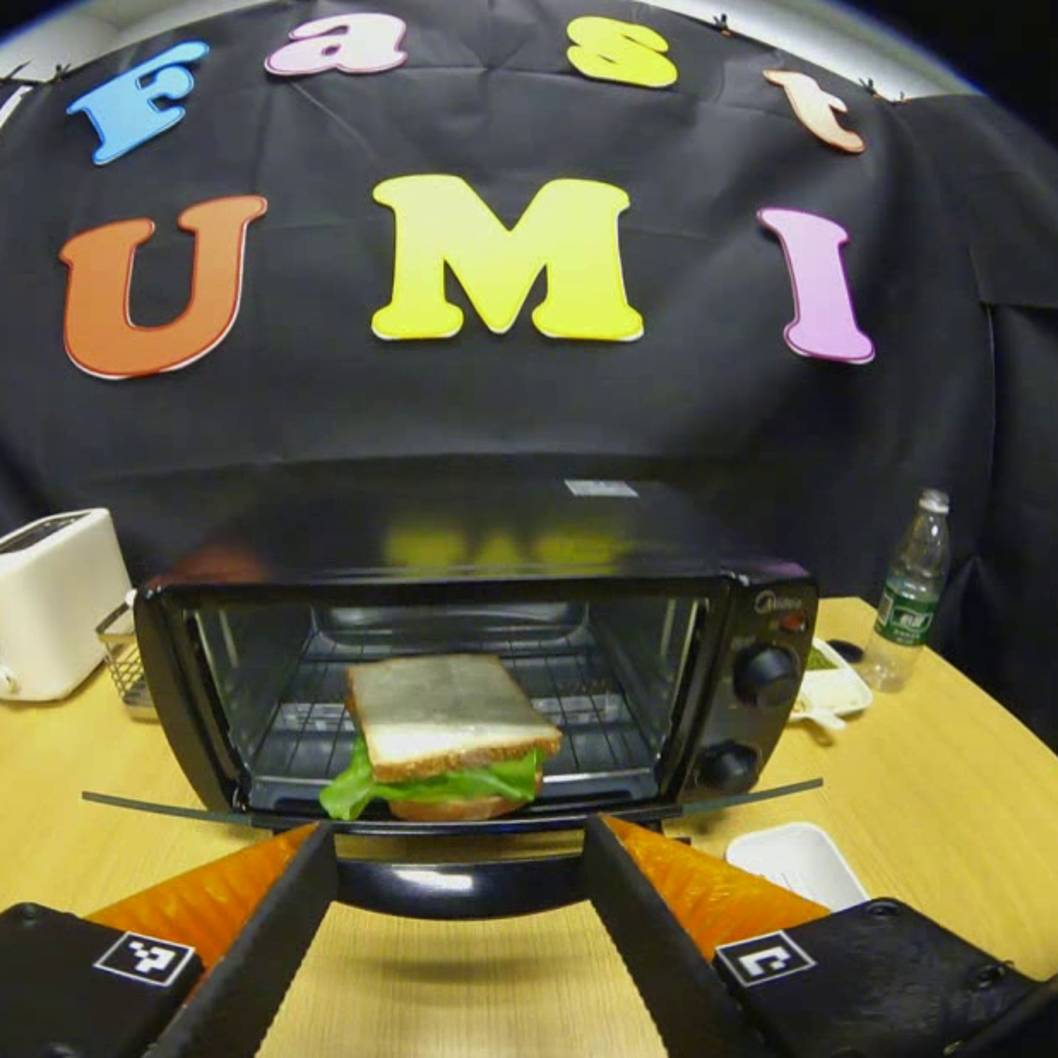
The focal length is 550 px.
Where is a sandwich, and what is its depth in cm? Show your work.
Position in the image: (454, 742)
Edges: (355, 737), (562, 737)
Span in pixels = 562 - 355 = 207 px
Actual span ≈ 11.2 cm
Distance from the camera = focal length × actual span / span in pixels = 550 × 11.2 / 207 = 29.8 cm
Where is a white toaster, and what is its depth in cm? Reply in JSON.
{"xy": [36, 588], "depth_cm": 37.1}
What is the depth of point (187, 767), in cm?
26.1
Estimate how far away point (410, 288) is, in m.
0.54
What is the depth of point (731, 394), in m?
0.59
